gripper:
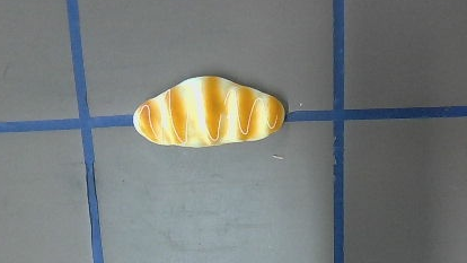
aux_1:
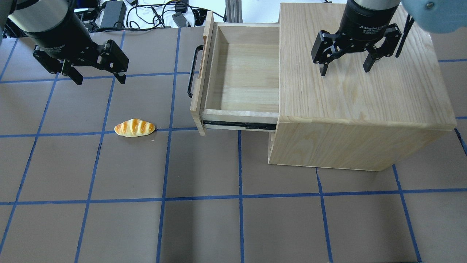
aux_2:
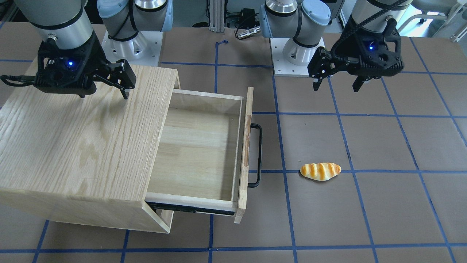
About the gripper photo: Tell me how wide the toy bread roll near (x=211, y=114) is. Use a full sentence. In reality, the toy bread roll near (x=211, y=114) is 6.2 cm wide.
